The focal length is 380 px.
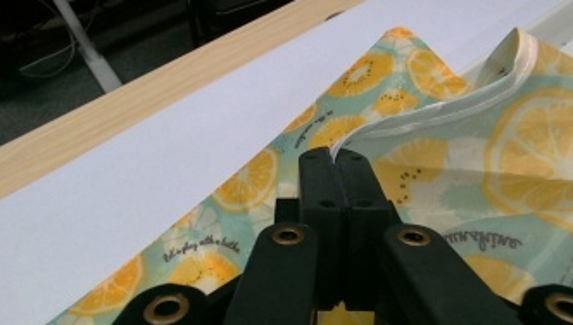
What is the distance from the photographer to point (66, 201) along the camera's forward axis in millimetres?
288

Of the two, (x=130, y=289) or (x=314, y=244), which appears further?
(x=130, y=289)

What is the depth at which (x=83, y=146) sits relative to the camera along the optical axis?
0.349 metres

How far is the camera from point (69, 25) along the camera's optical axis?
145.9cm

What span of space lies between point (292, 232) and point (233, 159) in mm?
222

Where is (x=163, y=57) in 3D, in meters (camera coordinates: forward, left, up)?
(1.592, 0.507, 0.429)

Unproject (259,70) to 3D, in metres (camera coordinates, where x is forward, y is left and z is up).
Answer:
(0.368, 0.025, 0.089)

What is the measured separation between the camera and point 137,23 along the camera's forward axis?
179.6 centimetres

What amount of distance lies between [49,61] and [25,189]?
5.132ft

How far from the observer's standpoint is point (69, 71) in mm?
1602

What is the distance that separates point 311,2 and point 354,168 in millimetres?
422

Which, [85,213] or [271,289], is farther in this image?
[85,213]

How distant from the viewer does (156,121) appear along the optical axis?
336 millimetres

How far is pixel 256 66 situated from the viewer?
0.373 meters

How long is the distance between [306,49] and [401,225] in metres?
0.330

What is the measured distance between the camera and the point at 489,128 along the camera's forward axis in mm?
194

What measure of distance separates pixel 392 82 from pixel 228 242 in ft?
0.470

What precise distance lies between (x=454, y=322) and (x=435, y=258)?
0.056ft

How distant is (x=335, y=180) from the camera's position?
0.332ft

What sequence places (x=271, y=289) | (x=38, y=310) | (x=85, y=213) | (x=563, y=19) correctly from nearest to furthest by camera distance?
(x=271, y=289) → (x=38, y=310) → (x=85, y=213) → (x=563, y=19)

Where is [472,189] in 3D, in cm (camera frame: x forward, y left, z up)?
(19.1, -9.7, -1.4)

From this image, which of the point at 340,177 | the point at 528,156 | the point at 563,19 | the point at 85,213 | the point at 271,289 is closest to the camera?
the point at 271,289

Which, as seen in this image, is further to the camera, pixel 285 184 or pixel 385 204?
pixel 285 184
